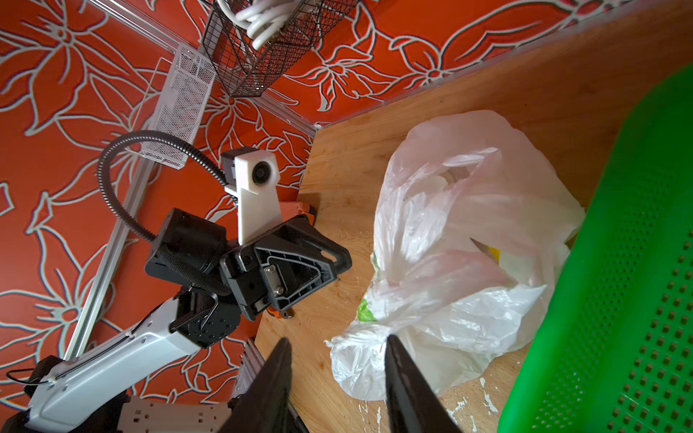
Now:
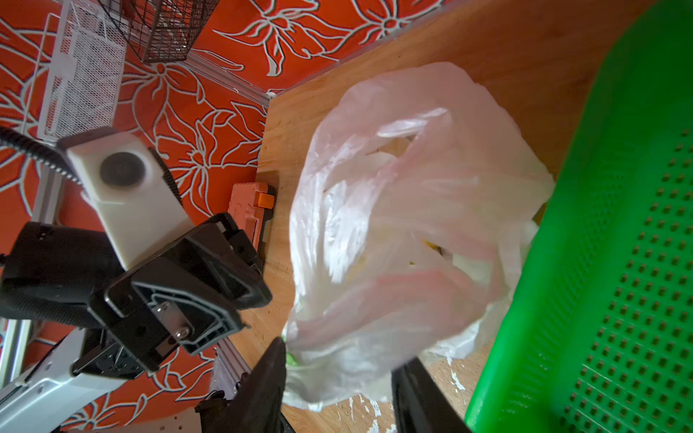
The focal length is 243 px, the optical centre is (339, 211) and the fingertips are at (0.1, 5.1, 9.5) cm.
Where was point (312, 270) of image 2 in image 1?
[390, 254]
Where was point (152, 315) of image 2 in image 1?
[260, 276]
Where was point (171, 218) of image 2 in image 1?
[273, 211]
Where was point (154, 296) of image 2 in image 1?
[269, 258]
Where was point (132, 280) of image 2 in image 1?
[255, 246]
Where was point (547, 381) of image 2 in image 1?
[582, 404]
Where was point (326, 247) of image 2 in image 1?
[406, 237]
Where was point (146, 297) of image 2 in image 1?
[261, 259]
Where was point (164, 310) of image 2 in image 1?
[271, 271]
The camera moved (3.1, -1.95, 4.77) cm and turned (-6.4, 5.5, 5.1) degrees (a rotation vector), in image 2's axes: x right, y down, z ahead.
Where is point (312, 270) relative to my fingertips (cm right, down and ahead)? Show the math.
Same point in image 1: (390, 254)
Lens distortion: small
Without the rotation = (390, 254) rotated by (6.4, -5.5, -5.1) degrees = (368, 222)
Parallax in x = 368 - 312 = 56 px
Pixels from centre = 368 - 339 = 29 px
Depth = (focal length * move right - pixels from centre * move ahead) / parallax = (243 * 3.1 - 29 * 4.77) / 56 = (753.3 - 138.33) / 56 = 614.97 / 56 = 11.0 cm
Right of the camera: about -1.2 cm
Down from the camera: about 2.5 cm
From the fingertips = (right, down, depth) - fingertips = (-1.2, 2.5, 11.0) - (0.1, 5.1, 9.5) = (-1.3, -2.6, 1.5) cm
Between the fingers? no
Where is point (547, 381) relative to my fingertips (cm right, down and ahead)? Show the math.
Same point in image 1: (582, 404)
Lens distortion: small
Without the rotation = (582, 404) rotated by (6.4, -5.5, -5.1) degrees = (538, 332)
Parallax in y = 332 - 381 = -49 px
Pixels from centre = 332 - 211 = 121 px
Depth = (focal length * move down - pixels from centre * move ahead) / parallax = (243 * (-1.95) - 121 * 4.77) / (-49) = (-473.85 - 577.17) / (-49) = -1051.02 / (-49) = 21.4 cm
Right of the camera: about 18.4 cm
Down from the camera: about 14.0 cm
From the fingertips = (right, down, depth) - fingertips = (18.4, 14.0, 21.4) - (0.1, 5.1, 9.5) = (18.3, 8.9, 11.9) cm
Between the fingers? no
